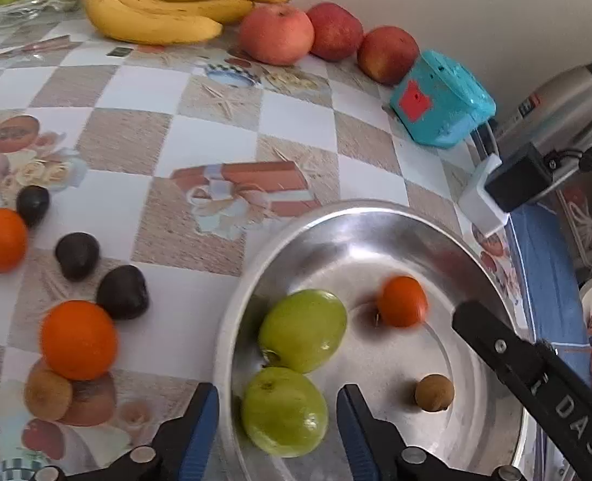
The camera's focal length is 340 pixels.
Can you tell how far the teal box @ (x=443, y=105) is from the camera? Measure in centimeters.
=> 29.1 cm
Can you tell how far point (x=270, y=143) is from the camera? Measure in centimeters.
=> 25.3 cm
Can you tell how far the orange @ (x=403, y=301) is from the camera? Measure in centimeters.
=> 19.6 cm
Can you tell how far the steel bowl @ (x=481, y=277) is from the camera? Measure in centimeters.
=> 23.3 cm
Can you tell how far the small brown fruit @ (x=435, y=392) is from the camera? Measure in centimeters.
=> 18.1 cm
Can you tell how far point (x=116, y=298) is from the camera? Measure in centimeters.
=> 14.5 cm
